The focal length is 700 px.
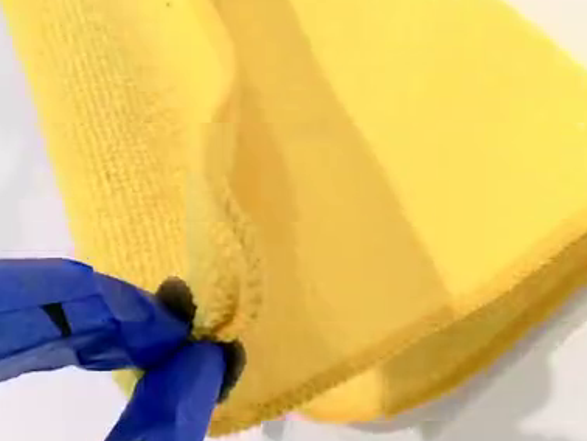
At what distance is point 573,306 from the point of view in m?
0.178

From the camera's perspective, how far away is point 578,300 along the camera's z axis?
6.99 inches

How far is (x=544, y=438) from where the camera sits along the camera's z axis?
0.179 m

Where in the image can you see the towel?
[385,134]

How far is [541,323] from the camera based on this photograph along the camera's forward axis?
18.1 centimetres

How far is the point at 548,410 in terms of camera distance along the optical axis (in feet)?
0.586
